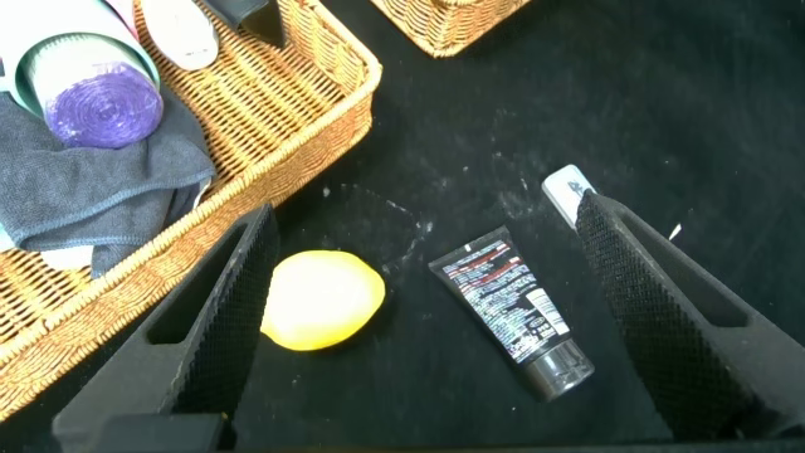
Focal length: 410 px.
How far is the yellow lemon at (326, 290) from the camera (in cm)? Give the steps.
True size ≈ 6.4 cm
Endpoints: (313, 349), (336, 252)
Apparent size = √((336 − 313)² + (349 − 252)²) = 100 px
Depth = focal length × true size / apparent size = 410 × 6.4 / 100 = 26.2 cm
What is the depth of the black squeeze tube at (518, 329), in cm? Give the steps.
True size ≈ 12.9 cm
Endpoints: (465, 244), (559, 394)
Apparent size = √((559 − 465)² + (394 − 244)²) = 177 px
Depth = focal length × true size / apparent size = 410 × 12.9 / 177 = 29.9 cm
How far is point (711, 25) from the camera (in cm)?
48.3
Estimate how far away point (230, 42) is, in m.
0.369
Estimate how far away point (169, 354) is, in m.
0.071
